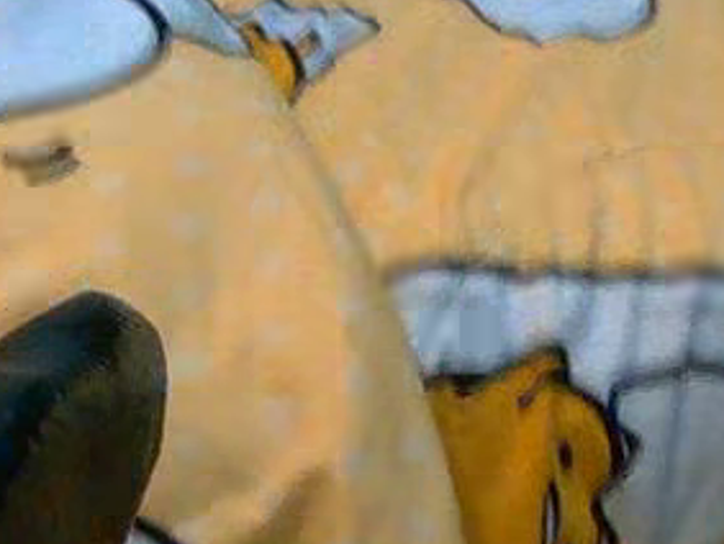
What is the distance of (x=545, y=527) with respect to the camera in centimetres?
39.3

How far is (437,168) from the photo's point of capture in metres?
0.432

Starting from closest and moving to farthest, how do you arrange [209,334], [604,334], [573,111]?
[209,334] < [604,334] < [573,111]

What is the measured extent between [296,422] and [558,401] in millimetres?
126

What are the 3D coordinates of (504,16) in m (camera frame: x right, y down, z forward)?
(0.078, -0.140, 0.575)

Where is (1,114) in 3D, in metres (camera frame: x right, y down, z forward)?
(-0.120, -0.052, 0.354)

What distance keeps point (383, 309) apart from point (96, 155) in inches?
4.20

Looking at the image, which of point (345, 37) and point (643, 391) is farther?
point (345, 37)

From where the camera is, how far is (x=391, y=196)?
41.3 centimetres

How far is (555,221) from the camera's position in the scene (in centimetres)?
41.7

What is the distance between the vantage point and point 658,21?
0.582 metres

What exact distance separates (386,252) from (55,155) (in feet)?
0.397

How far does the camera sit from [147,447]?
0.106 m

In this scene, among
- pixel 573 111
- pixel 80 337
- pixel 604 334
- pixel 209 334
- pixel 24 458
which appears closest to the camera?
pixel 24 458

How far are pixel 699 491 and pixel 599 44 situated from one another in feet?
0.806

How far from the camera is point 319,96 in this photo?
0.474 m

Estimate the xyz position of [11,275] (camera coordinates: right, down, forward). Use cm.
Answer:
(-10.3, 0.1, 31.6)

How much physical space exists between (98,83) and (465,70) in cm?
19.9

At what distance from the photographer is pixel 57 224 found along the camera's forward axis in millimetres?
326

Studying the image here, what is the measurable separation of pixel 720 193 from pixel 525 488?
0.159 metres

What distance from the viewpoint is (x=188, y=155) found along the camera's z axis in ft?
1.166

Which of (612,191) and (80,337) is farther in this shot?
(612,191)

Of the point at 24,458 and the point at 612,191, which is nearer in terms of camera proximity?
the point at 24,458
